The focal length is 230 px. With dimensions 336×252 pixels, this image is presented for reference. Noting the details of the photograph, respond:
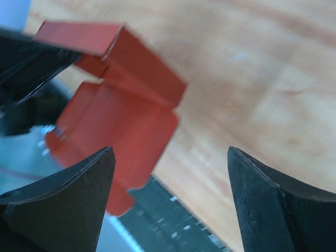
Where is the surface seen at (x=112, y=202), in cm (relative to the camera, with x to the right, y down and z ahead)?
(-4.4, 6.1, 17.8)

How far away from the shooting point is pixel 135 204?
0.376 metres

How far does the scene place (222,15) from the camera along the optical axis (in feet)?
0.933

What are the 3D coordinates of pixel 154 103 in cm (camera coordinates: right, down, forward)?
(-1.2, -2.0, 20.4)

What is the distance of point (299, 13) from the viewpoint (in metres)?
0.238

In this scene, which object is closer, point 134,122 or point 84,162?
point 84,162

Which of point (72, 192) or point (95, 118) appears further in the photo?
point (95, 118)

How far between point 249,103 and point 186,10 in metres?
0.157

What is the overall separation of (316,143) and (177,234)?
0.226m

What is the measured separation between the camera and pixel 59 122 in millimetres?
268

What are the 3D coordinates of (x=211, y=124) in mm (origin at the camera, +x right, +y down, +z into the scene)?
(58, -1, 301)

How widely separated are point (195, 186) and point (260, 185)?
0.775 feet

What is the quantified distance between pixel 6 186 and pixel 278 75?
74.6cm

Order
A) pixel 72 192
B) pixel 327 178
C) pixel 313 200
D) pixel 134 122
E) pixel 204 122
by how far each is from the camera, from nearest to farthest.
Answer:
pixel 313 200 → pixel 72 192 → pixel 134 122 → pixel 327 178 → pixel 204 122

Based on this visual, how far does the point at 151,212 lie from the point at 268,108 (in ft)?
0.772

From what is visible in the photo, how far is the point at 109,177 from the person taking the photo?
0.448ft

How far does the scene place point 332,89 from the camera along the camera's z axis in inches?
8.89

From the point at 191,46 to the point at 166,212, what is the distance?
24.6 centimetres

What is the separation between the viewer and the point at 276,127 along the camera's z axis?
0.257 metres

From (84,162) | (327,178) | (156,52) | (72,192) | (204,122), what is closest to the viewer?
(72,192)

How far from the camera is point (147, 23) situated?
13.79 inches

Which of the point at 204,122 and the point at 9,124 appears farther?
the point at 9,124

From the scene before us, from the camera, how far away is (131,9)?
0.366 metres
